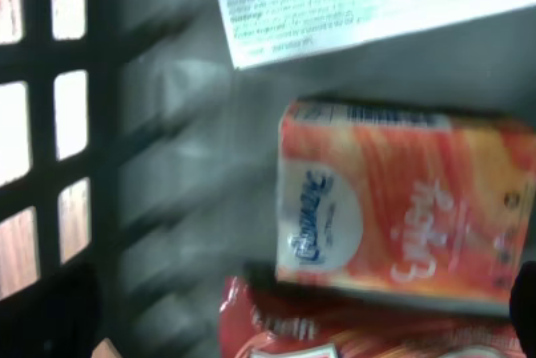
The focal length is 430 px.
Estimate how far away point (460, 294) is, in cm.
13.0
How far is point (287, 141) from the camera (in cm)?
12.4
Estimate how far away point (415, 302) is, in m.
0.160
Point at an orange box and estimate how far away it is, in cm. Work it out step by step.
Position in the image: (407, 184)
Opposite edges: (276, 190), (529, 213)
Size in pixels = sqrt((529 - 276)^2 + (213 - 190)^2) = 254 px
Physical size ≈ 7.3 cm
Depth = focal length * physical size / size in pixels = 430 * 7.3 / 254 = 12.4 cm
